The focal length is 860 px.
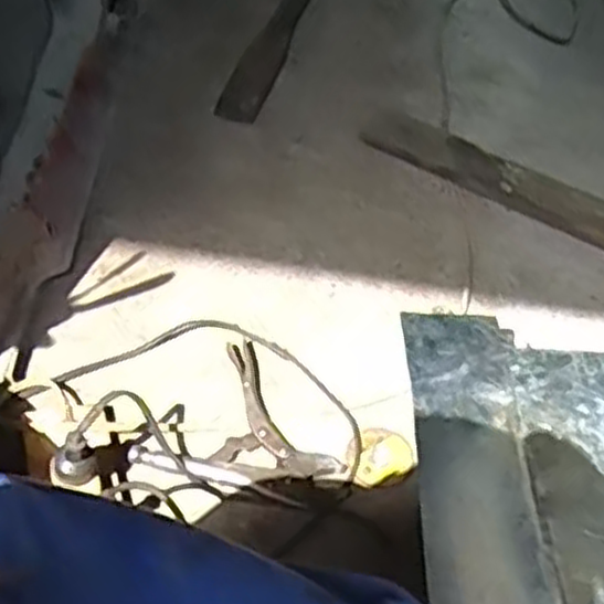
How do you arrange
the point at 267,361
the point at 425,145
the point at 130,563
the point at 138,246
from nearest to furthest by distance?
the point at 130,563, the point at 267,361, the point at 138,246, the point at 425,145

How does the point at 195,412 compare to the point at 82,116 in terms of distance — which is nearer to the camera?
the point at 195,412

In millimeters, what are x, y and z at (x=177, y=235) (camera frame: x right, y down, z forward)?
(-157, -83, 1079)

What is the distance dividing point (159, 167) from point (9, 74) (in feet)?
0.696

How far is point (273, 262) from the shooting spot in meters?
1.068

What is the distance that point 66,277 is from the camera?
1.018 metres

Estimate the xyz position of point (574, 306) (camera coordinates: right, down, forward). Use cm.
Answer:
(34.1, 0.5, 106.3)

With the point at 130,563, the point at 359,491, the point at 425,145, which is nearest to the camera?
the point at 130,563

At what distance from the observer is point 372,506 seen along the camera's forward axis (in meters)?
0.857

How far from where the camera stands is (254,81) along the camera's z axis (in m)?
1.292

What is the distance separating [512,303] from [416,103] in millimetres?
379

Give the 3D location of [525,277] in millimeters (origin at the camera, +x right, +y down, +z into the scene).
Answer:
(283, -31, 1081)

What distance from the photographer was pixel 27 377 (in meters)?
0.910

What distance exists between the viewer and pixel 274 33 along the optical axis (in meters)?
1.366

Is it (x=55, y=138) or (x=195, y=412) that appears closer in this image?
(x=195, y=412)

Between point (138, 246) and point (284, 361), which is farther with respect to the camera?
point (138, 246)

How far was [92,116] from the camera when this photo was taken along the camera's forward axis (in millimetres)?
1136

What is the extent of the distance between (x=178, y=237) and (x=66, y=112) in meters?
0.201

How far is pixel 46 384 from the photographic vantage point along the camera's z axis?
35.72 inches

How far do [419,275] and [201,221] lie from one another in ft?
0.927

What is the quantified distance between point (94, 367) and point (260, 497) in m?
0.239

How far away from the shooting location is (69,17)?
1.138m

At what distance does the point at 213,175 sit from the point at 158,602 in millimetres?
897
